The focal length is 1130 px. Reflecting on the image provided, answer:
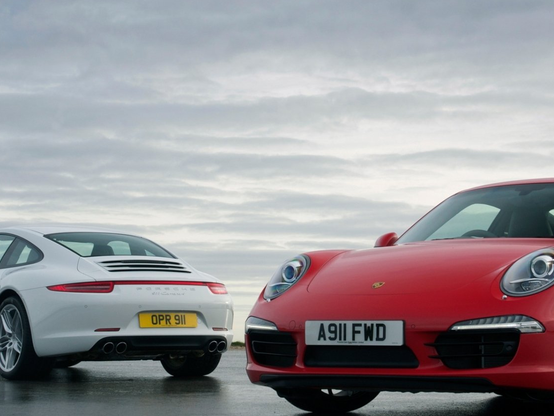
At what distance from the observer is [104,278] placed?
10.1m

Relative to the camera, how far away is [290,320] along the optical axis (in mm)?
6531

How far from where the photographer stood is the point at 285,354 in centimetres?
658

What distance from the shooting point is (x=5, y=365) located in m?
10.6

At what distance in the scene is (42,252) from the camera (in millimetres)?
10746

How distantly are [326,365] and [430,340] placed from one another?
25.1 inches

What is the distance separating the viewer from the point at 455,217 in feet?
26.1

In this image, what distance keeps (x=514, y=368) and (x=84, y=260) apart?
5.45 metres

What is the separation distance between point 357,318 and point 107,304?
13.9 feet

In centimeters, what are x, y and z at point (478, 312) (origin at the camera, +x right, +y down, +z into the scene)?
(107, 56, 595)

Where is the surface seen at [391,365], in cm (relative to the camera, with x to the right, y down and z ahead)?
(62, 85, 607)

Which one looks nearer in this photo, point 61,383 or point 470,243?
point 470,243

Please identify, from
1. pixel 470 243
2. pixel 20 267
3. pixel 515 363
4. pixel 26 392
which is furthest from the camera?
pixel 20 267

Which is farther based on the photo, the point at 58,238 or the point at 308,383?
the point at 58,238

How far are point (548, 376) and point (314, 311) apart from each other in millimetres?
1362

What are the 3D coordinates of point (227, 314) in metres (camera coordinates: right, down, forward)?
(-0.46, 1.00, 10.72)

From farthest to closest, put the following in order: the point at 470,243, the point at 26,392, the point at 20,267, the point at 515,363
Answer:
the point at 20,267
the point at 26,392
the point at 470,243
the point at 515,363

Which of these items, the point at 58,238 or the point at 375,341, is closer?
the point at 375,341

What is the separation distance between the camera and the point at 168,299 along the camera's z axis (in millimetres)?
10258

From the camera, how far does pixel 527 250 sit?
254 inches

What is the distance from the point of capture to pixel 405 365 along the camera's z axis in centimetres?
604

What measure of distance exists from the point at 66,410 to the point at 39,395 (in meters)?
1.30

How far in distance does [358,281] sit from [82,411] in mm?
2176
